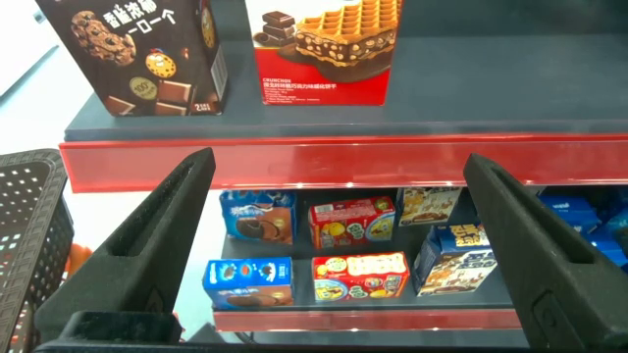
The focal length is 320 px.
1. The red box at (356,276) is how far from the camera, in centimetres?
Its depth is about 48.0 cm.
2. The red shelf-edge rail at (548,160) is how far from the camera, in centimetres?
Its depth is about 23.3 cm.
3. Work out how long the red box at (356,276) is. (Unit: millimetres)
141 mm.
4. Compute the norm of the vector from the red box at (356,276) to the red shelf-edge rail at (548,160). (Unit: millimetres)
That's roughly 312 mm.
